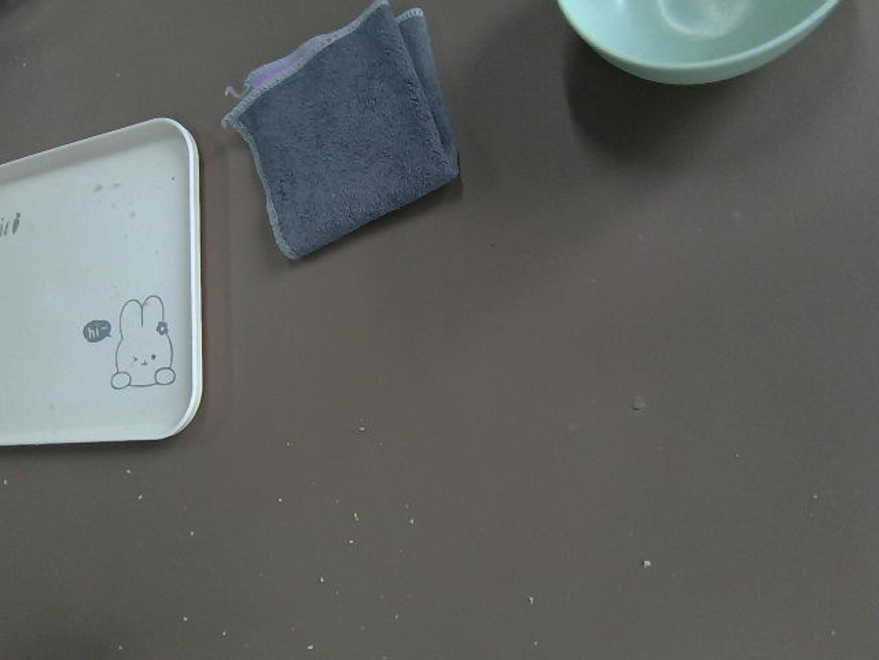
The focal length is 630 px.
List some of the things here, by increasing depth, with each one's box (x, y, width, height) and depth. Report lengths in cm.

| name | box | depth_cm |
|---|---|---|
| mint green bowl | [558, 0, 280, 84] | 31.2 |
| gray cloth | [222, 0, 237, 258] | 38.3 |
| white rectangular tray | [0, 118, 202, 328] | 46.0 |

